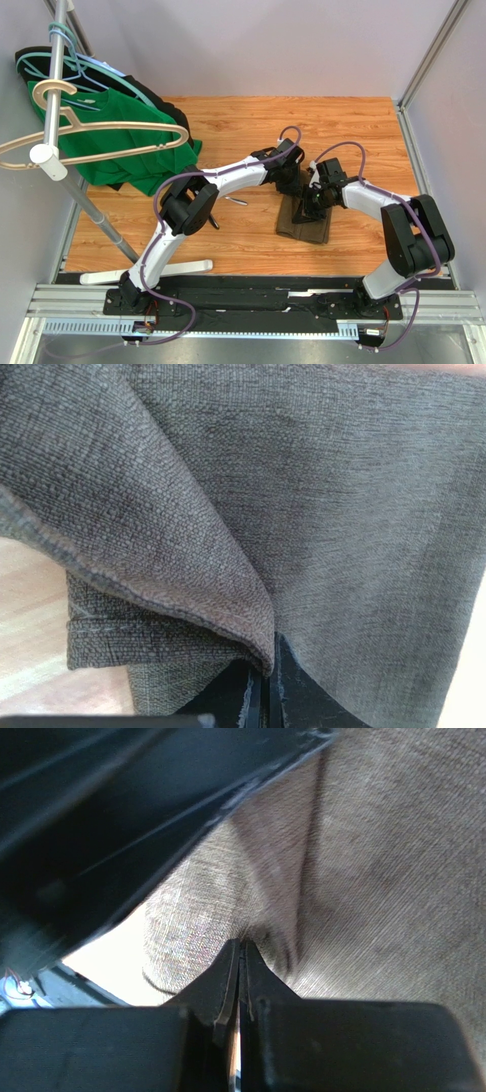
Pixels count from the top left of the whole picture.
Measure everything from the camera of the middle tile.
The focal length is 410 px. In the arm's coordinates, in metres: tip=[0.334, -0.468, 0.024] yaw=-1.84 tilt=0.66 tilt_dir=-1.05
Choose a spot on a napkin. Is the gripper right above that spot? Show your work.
Napkin: pixel (350, 504)
Going straight down, the gripper lands at: (254, 632)
Gap right in the picture ≈ 0.039 m
Gap up in the picture ≈ 0.047 m
Picture right, in the arm's axes = (cos(yaw), sin(yaw)) = (cos(-1.84), sin(-1.84)) = (-0.266, -0.964)
Picture up, in the arm's axes = (-sin(yaw), cos(yaw)) = (0.964, -0.266)
Move = gap right · picture right + gap up · picture up = 0.039 · (-0.266, -0.964) + 0.047 · (0.964, -0.266) = (0.035, -0.050) m
New position = tip + move = (0.334, -0.468) + (0.035, -0.050) = (0.369, -0.518) m
Distance to move = √(0.035² + (-0.050)²) = 0.061 m
Lined up (within 0.02 m)? 0.061 ≥ 0.02, so no
